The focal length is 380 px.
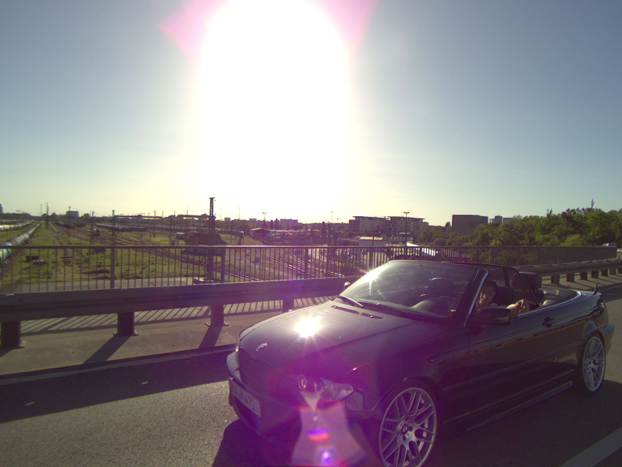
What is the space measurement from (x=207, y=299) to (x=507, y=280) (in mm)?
4094

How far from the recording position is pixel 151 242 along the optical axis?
808 cm

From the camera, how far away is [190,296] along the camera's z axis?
5541 millimetres

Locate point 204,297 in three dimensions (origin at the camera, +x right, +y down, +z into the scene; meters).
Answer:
(-1.60, 0.92, 5.63)

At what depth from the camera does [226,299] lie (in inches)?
230

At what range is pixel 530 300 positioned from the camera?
4.16 metres

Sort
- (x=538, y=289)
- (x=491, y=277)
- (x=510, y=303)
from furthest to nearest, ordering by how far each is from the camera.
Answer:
(x=491, y=277), (x=538, y=289), (x=510, y=303)

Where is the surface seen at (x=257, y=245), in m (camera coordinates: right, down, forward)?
(-1.35, 0.28, 9.36)

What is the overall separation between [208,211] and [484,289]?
6346 cm

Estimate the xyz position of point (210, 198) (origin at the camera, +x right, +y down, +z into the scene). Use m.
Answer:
(-17.44, -5.77, 65.16)

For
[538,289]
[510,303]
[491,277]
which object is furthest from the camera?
[491,277]

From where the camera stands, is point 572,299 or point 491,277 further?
point 491,277

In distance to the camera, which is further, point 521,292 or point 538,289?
point 538,289

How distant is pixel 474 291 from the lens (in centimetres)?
492

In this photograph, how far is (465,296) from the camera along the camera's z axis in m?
5.09

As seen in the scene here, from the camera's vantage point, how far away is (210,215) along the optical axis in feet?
214

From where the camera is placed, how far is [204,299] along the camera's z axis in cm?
560

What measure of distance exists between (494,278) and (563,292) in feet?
2.45

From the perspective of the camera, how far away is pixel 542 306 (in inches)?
131

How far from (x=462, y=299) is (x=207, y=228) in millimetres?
63158

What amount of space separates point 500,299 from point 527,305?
1.06 ft

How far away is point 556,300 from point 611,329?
130cm
